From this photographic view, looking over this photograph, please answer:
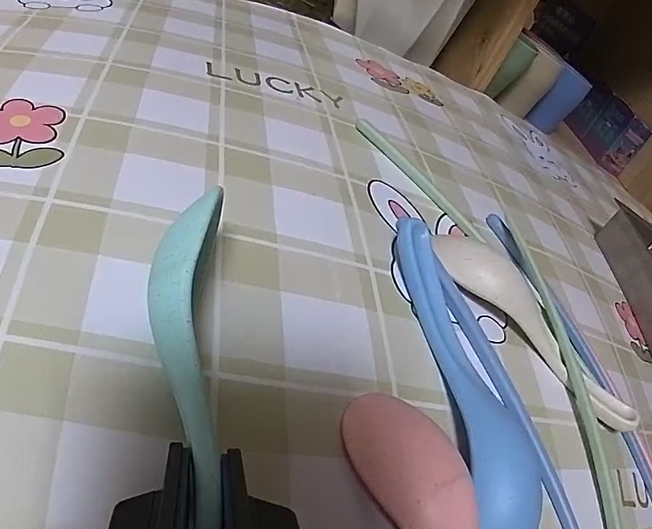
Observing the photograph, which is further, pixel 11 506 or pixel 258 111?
pixel 258 111

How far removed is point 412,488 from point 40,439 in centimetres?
10.5

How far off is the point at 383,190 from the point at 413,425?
14.2 centimetres

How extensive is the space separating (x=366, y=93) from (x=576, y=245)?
19.7cm

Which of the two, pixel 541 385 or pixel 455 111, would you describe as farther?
pixel 455 111

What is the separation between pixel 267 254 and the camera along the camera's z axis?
18.8 cm

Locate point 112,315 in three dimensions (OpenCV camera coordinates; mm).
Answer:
(-65, 15, 140)

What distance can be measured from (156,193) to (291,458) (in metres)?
0.113

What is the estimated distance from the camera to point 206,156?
8.46 inches

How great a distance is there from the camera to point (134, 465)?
0.371ft

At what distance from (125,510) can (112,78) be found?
0.224m

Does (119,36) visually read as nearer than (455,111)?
Yes

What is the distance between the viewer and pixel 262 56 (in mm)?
323

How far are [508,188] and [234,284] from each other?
0.259m

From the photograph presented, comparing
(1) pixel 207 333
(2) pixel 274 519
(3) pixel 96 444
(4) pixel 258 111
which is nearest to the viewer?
(2) pixel 274 519

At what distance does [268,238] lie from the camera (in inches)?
7.66

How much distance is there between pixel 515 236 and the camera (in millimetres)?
288

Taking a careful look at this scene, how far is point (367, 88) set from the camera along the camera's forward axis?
35.9 cm

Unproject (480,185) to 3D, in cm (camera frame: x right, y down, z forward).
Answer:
(10.8, -5.5, 32.9)

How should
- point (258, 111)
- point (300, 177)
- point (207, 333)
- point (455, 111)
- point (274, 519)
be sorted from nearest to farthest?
point (274, 519), point (207, 333), point (300, 177), point (258, 111), point (455, 111)

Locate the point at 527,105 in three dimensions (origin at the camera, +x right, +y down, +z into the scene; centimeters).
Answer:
(27.8, -21.4, 60.2)

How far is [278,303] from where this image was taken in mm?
174

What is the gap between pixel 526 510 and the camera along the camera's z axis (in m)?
0.148
